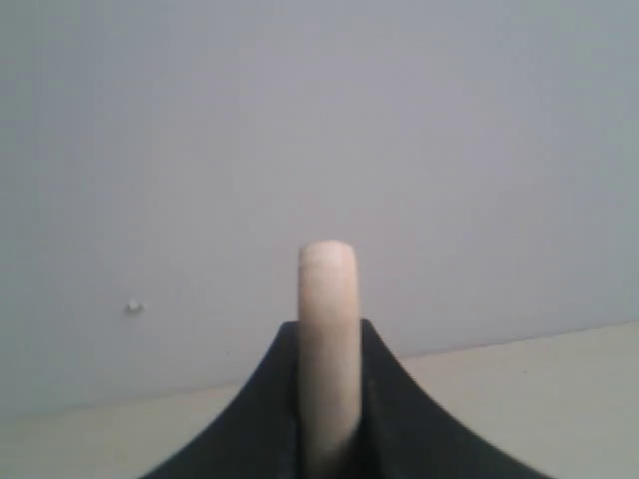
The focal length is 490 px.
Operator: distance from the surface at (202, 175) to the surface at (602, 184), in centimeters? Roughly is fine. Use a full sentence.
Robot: From the surface at (202, 175) to the surface at (602, 184) it is 36 cm.
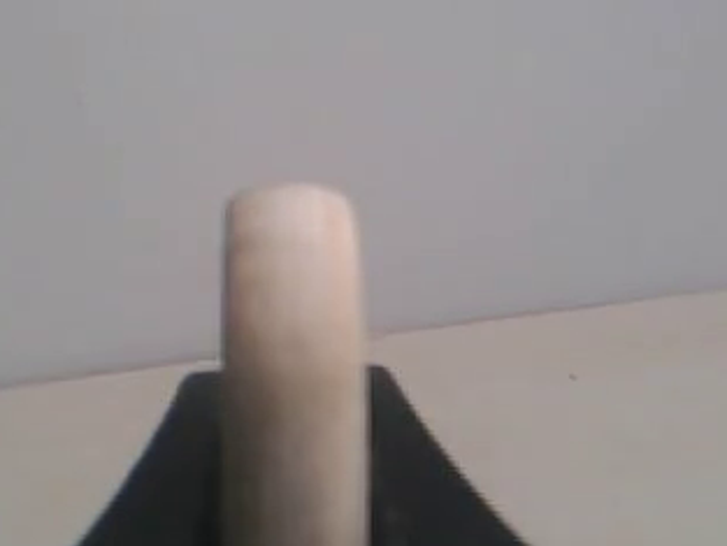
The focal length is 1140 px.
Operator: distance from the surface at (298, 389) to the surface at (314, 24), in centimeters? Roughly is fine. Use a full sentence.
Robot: From the surface at (298, 389) to the surface at (314, 24) it is 36 cm.
